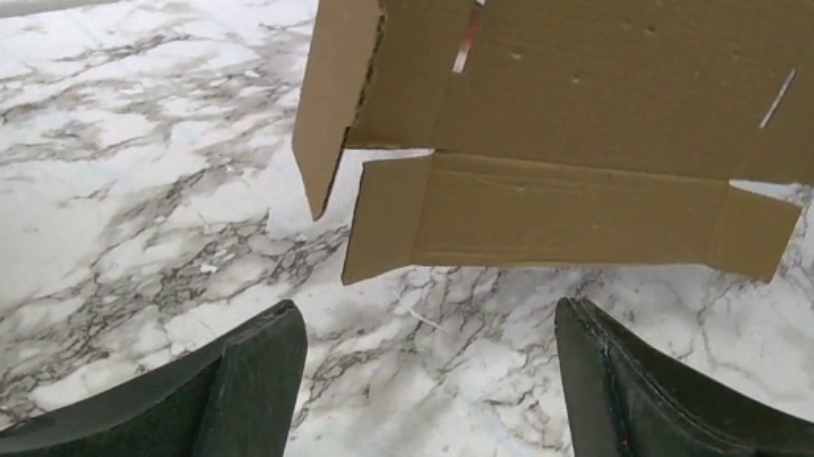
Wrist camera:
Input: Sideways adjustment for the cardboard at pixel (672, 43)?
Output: right by 8.8 centimeters
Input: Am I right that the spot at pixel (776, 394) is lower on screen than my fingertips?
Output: yes
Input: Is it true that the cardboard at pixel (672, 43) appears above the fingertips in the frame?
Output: yes
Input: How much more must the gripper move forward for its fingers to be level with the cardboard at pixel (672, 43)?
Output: about 12.3 centimeters
